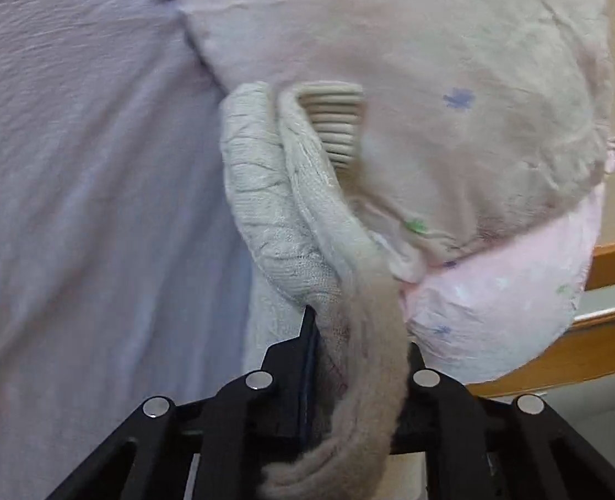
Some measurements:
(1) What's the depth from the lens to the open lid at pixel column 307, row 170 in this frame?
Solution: Not in view
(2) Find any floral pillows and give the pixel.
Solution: column 401, row 37
